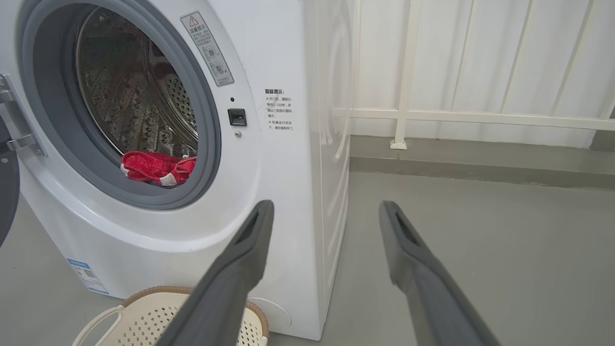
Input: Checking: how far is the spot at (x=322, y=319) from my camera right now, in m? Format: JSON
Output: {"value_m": 0.501}
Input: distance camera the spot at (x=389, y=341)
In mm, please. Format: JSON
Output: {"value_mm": 513}
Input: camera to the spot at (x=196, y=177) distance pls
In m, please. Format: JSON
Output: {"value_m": 0.400}
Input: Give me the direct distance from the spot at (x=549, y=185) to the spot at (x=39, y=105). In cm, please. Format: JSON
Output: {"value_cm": 141.8}
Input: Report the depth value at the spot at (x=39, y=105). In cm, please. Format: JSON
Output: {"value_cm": 41.0}
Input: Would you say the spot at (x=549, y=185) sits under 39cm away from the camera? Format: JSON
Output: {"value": false}
